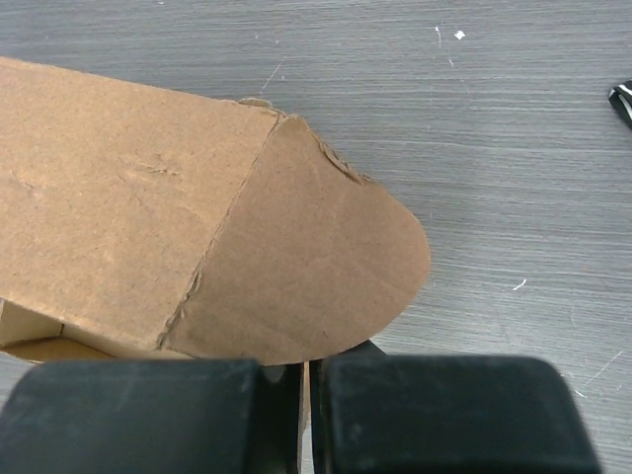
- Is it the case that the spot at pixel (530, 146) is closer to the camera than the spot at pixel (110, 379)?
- no
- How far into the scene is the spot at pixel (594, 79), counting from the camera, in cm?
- Estimated at 30.0 cm.
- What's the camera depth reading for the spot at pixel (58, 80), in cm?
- 10.1 cm, roughly.
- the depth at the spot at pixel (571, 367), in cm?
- Estimated at 28.8 cm.
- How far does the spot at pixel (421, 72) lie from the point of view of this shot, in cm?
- About 32.6 cm.
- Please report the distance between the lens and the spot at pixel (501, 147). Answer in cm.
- Estimated at 31.0 cm.
